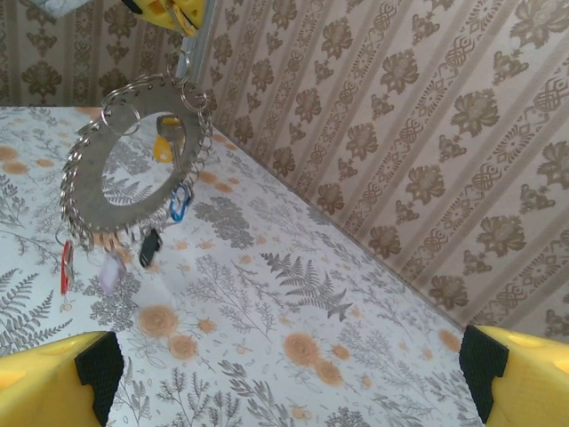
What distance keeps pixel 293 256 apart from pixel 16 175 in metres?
0.41

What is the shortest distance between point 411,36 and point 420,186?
24.8 cm

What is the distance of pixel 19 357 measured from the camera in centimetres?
7.5

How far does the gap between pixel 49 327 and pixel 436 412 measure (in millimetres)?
449

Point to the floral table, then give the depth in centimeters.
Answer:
(356,337), 47.4 centimeters

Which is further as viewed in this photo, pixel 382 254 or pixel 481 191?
pixel 382 254

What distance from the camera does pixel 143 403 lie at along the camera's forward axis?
0.31m

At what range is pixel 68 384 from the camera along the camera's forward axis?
0.07 m

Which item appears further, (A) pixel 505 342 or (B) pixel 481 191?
(B) pixel 481 191

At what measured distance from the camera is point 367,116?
25.08 inches

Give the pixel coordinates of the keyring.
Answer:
[82, 173]

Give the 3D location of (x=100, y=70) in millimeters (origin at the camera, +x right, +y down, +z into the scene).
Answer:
(-407, -310, 747)

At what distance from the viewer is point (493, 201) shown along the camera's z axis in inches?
21.13

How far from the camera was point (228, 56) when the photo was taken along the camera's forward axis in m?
0.82

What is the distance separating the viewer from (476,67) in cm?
51.4

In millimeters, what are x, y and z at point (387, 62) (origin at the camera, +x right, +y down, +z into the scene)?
(172, -259, 594)

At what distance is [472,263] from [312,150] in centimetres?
36.7

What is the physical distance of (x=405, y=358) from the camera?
479mm

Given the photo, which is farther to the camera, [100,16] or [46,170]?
[100,16]
